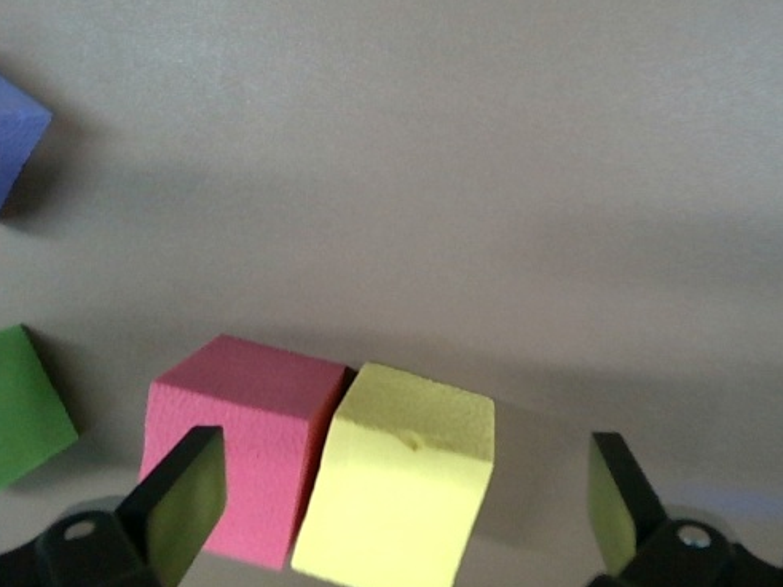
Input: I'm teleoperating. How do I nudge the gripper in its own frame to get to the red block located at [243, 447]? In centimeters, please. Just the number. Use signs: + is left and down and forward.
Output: +6.3, +2.0, +5.4
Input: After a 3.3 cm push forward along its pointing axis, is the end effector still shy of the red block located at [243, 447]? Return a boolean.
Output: True
